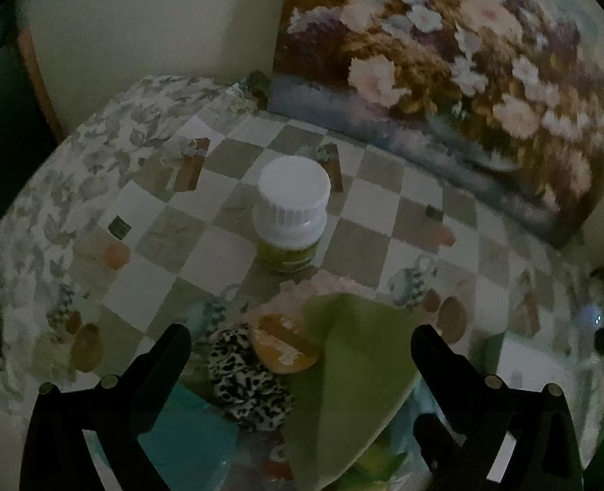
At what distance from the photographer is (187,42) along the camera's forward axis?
1.250 ft

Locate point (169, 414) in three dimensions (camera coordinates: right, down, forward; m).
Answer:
(-0.072, 0.092, 0.106)

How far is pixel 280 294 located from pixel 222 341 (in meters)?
0.082

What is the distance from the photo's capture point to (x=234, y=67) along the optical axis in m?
0.414

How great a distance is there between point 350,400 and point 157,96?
568 millimetres

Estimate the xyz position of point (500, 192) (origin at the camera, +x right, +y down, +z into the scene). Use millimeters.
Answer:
(310, -84, 315)

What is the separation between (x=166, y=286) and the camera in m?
0.227

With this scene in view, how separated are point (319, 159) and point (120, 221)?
0.259 meters

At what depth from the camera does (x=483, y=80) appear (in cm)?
22.4

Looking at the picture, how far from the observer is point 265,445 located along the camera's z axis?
0.153 meters

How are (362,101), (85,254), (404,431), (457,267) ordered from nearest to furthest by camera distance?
1. (404,431)
2. (85,254)
3. (457,267)
4. (362,101)

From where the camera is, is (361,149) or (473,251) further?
(361,149)

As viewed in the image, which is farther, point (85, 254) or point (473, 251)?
point (473, 251)

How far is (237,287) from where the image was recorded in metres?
0.237

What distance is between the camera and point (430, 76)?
25.5 cm

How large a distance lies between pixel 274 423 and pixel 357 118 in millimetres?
373

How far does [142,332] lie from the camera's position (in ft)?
0.660

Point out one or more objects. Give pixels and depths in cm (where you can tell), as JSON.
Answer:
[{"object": "white-capped supplement bottle", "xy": [292, 215], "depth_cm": 16.7}, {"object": "plain cream wall", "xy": [152, 37]}]
